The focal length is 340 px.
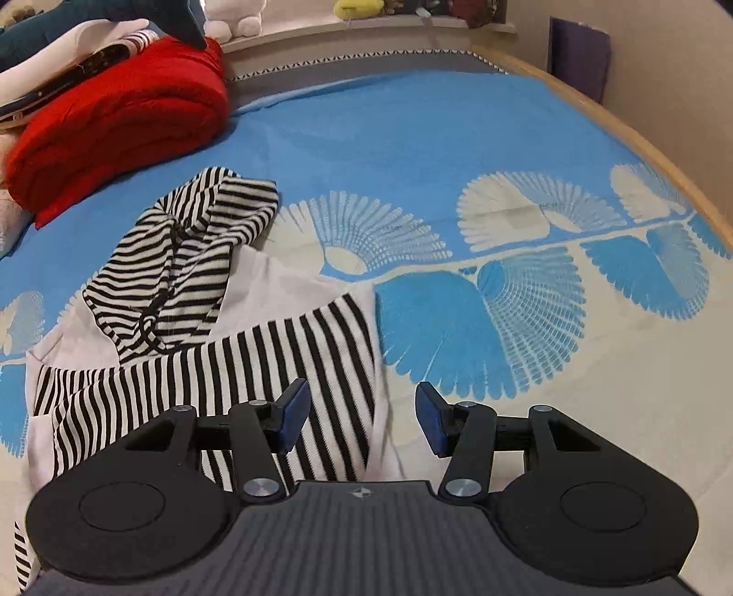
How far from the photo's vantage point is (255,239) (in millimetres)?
410

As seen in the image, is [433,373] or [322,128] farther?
[322,128]

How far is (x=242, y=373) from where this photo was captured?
0.957 ft

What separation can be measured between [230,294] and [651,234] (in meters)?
0.582

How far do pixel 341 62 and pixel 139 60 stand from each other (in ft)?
2.006

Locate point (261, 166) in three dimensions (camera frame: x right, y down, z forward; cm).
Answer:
(-16.9, -23.6, 51.6)

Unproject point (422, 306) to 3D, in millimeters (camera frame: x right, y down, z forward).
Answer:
(57, -3, 331)

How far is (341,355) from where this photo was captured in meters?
0.293

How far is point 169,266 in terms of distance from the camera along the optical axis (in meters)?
0.375

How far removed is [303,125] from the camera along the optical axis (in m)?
0.590

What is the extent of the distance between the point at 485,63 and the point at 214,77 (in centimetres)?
78.6

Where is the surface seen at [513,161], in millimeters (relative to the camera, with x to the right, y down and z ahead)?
(239, -234, 471)

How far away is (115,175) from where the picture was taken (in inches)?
22.86

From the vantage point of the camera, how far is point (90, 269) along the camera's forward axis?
0.421m

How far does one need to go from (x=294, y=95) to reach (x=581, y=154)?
0.640 metres

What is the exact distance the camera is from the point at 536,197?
0.418 meters

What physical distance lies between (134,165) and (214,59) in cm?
34.4

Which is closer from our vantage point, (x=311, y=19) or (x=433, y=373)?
(x=433, y=373)

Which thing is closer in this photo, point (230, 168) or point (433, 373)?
point (433, 373)

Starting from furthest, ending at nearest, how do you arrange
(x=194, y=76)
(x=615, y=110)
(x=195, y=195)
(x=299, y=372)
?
(x=615, y=110)
(x=194, y=76)
(x=195, y=195)
(x=299, y=372)

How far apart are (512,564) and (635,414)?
12.50 inches

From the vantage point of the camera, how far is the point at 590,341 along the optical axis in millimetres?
288

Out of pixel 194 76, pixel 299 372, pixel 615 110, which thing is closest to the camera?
pixel 299 372
